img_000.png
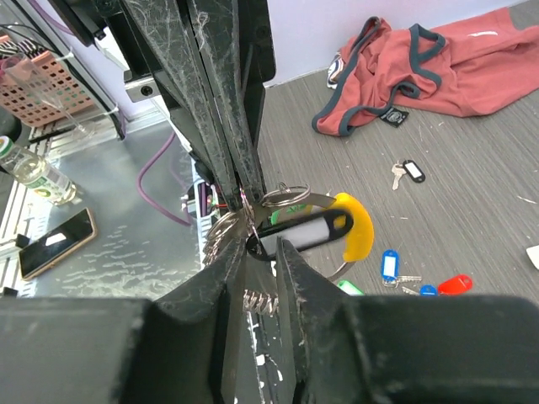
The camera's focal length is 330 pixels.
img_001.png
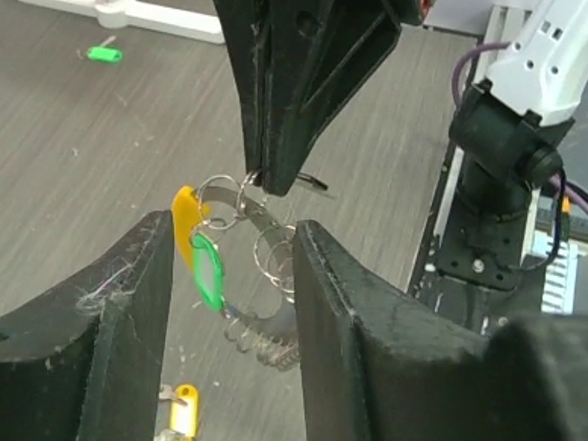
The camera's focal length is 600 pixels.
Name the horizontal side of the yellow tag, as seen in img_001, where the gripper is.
right

